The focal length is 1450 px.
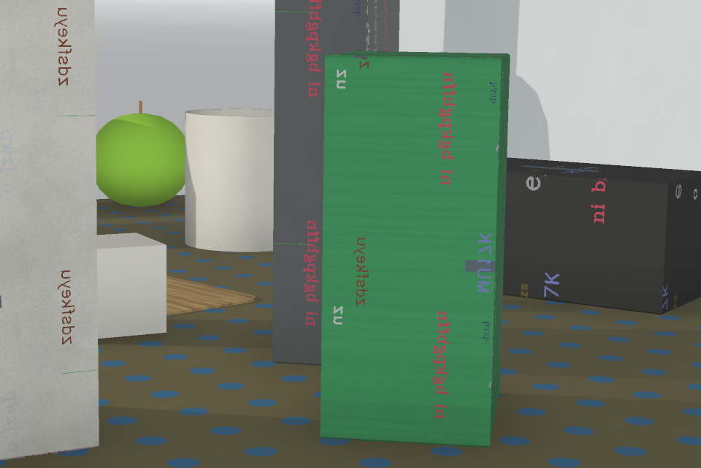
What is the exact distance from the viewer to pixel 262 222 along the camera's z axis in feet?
3.171

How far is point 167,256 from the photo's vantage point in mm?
945

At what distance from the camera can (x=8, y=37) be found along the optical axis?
1.596 ft

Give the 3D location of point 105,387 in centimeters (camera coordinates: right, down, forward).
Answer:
(-10.3, 6.4, 60.8)

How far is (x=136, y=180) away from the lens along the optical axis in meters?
1.152

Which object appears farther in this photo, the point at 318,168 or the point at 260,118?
the point at 260,118

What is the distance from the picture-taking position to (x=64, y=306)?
50.9 centimetres

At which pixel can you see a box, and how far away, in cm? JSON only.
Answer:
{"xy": [413, 246], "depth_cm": 52.3}

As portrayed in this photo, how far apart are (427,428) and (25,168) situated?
0.562ft

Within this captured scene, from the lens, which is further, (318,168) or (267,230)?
(267,230)

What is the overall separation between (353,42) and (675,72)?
379 millimetres

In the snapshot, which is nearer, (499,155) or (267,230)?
(499,155)

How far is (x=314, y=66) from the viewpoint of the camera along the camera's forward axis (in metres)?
0.633

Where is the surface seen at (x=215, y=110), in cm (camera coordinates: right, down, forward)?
(-9.5, -8.7, 102.4)

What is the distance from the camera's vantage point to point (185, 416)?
566 millimetres

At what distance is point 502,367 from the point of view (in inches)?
25.75

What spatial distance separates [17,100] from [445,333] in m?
0.171

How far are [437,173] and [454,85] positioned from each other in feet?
0.104
